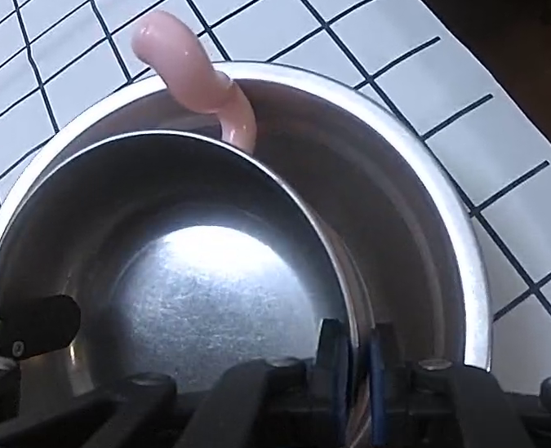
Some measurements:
Of the surface at (53, 8) and the surface at (402, 161), nearest the camera position is the surface at (402, 161).
Of the surface at (223, 400) and the surface at (206, 190), the one nearer the lens is the surface at (223, 400).
Between the surface at (202, 201) and the surface at (388, 135), the distance is 2.4 inches.
